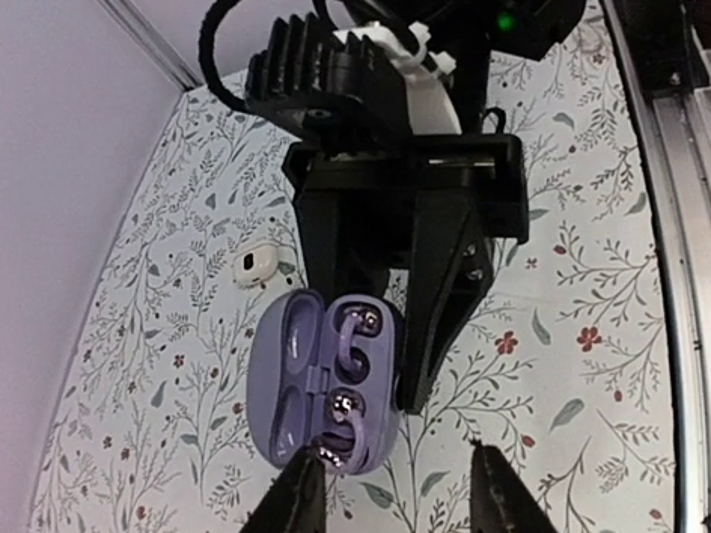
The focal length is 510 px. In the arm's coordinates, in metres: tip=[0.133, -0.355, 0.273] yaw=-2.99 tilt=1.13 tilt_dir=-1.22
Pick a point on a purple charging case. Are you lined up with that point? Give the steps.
Purple charging case: at (291, 375)
Spot straight below the gripper: (556, 509)
Gap right in the image ≈ -0.054 m
Gap up in the image ≈ 0.038 m
Image right, in the arm's axes = (cos(yaw), sin(yaw)) = (cos(-2.99), sin(-2.99)) = (-0.989, -0.151)
Image up, in the arm's axes = (-sin(yaw), cos(yaw)) = (0.151, -0.989)
Move = gap right × image right + gap up × image up = -0.054 × (-0.989, -0.151) + 0.038 × (0.151, -0.989) = (0.059, -0.029) m
Goal = tip + move = (0.133, -0.355) + (0.059, -0.029) = (0.192, -0.384) m
Length of the move = √(0.059² + (-0.029)²) = 0.066 m
Lined up (within 0.02 m)? 0.066 ≥ 0.02, so no
